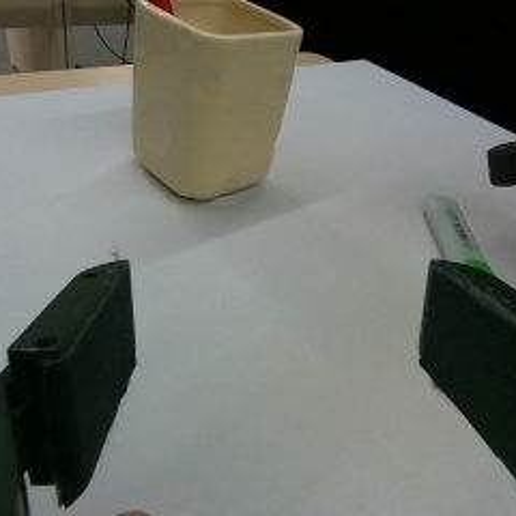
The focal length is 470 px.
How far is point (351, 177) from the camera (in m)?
0.389
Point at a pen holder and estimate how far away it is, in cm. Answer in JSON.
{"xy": [216, 48], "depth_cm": 24.8}
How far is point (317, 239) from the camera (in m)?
0.315
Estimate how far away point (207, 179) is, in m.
0.304
